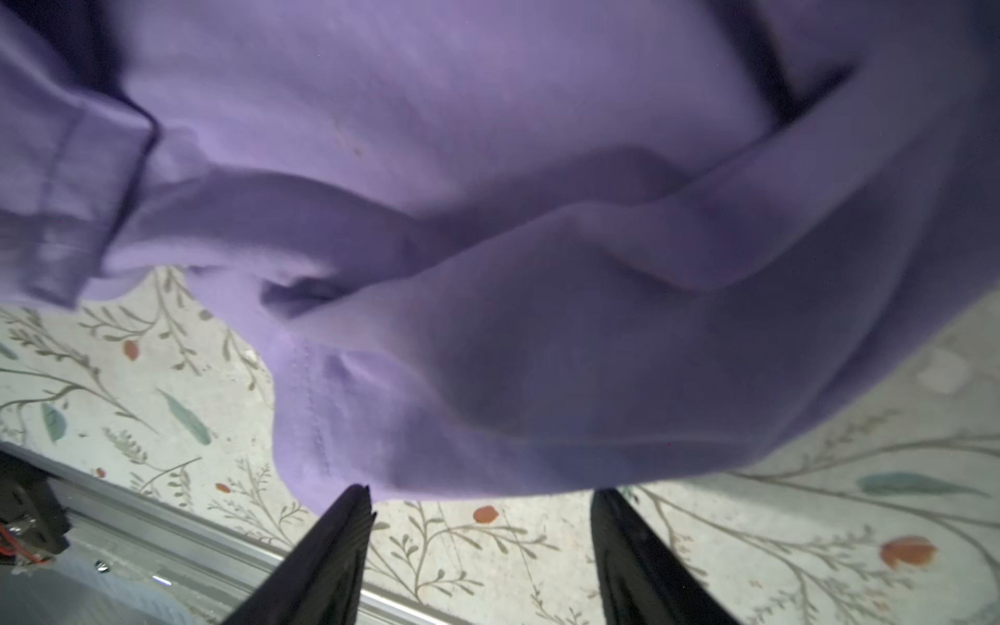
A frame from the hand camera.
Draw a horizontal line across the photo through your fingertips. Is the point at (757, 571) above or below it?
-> below
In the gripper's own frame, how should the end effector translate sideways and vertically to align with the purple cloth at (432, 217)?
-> left: 1.1 cm / up: 6.7 cm
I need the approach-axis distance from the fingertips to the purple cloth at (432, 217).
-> 2.2 cm
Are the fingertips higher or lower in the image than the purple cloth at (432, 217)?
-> lower
